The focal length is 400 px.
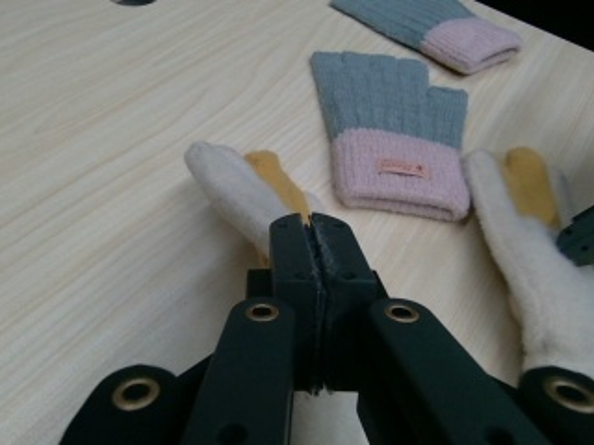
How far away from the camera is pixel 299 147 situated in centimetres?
27.1

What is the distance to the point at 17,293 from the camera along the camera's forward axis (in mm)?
187

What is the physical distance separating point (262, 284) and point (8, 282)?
0.166 metres

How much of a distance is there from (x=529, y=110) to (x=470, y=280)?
182 millimetres

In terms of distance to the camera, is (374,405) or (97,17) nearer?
(374,405)

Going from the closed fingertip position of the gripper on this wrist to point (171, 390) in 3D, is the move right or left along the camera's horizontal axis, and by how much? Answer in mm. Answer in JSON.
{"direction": "left", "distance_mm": 20}

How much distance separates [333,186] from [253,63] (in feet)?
0.428

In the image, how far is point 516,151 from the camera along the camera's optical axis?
0.261 metres

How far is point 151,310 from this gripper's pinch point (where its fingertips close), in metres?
0.113

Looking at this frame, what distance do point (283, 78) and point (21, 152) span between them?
0.187 metres

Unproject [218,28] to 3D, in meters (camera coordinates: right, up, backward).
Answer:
(-0.067, 0.164, -0.335)

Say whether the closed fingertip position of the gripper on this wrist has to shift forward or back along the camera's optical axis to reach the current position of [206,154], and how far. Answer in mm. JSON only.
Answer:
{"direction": "forward", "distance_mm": 78}

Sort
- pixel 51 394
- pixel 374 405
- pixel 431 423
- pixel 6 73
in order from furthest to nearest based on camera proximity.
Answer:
pixel 6 73, pixel 51 394, pixel 374 405, pixel 431 423

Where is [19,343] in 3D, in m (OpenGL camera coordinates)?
(-0.127, -0.056, -0.175)

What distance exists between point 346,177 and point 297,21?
19.3 centimetres

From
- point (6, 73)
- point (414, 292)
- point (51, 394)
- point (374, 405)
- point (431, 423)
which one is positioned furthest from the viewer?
point (6, 73)

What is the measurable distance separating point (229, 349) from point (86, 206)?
7.58 inches

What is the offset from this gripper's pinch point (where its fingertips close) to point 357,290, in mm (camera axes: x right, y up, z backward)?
(10, -6, 32)

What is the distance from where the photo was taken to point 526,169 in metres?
0.252

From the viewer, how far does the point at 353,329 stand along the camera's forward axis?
3.24 inches

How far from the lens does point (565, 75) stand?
1.208 ft

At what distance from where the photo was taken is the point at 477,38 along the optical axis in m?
0.345

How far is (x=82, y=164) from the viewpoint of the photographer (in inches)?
9.27

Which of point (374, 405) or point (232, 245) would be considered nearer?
point (374, 405)

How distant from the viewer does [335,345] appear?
0.270ft

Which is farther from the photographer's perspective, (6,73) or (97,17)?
(97,17)

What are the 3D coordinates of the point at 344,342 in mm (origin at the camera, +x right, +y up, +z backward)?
(9, -24, -83)
